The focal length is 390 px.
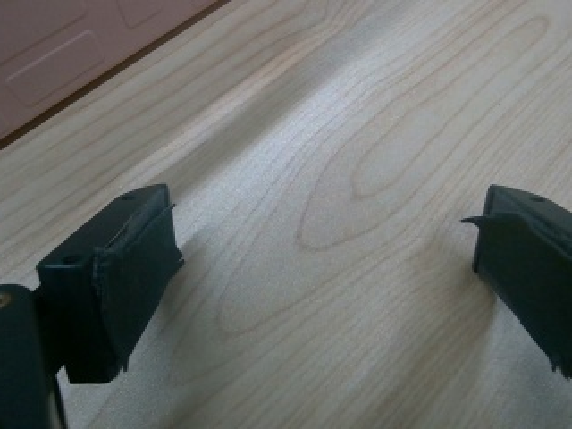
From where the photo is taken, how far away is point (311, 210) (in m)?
0.110

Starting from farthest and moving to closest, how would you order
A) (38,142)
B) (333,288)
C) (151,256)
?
(38,142) > (333,288) > (151,256)

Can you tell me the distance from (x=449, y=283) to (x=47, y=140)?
0.125 metres

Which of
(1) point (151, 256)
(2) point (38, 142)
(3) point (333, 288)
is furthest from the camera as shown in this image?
(2) point (38, 142)

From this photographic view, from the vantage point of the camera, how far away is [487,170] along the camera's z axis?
114 millimetres

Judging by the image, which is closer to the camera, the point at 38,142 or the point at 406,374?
the point at 406,374

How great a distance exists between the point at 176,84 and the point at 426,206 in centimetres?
8.8

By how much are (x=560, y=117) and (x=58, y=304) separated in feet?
0.478

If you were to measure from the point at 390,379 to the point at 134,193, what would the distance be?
0.073 metres

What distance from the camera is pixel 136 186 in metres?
0.114

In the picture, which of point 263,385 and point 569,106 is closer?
point 263,385

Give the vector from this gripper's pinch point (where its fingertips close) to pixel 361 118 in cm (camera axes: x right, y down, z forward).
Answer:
(1.1, -3.2, 1.1)

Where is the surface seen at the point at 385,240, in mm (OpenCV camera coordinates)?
(27, 7, 106)

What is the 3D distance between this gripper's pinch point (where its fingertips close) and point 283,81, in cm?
5.2

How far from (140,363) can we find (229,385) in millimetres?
22

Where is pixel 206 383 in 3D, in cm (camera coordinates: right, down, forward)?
(-1.9, 4.0, 9.2)

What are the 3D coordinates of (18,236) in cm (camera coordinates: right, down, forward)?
(-7.4, 0.6, 10.8)

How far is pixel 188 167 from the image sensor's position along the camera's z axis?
11.6 centimetres

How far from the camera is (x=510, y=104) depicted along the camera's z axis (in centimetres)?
12.4

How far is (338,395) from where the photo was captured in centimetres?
9.0

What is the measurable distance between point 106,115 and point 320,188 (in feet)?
0.237

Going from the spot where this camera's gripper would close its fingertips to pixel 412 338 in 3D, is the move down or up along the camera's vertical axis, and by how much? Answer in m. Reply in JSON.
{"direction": "down", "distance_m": 0.029}

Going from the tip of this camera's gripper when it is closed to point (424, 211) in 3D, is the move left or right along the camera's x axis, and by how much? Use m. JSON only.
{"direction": "right", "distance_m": 0.026}

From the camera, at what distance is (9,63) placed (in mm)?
104

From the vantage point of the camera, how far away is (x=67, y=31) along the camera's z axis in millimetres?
109

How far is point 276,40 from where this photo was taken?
0.448 ft
